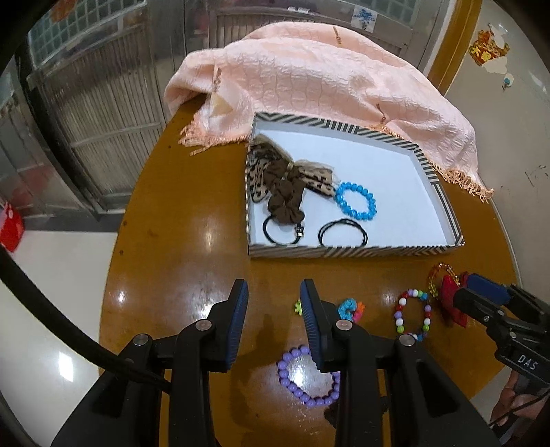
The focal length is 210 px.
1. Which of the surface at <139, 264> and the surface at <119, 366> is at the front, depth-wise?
surface at <119, 366>
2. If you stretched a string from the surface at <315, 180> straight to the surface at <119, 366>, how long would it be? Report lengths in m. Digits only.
0.270
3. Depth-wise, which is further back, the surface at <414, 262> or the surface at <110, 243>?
surface at <110, 243>
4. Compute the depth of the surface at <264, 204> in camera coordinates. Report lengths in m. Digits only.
0.256
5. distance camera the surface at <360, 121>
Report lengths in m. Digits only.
0.387
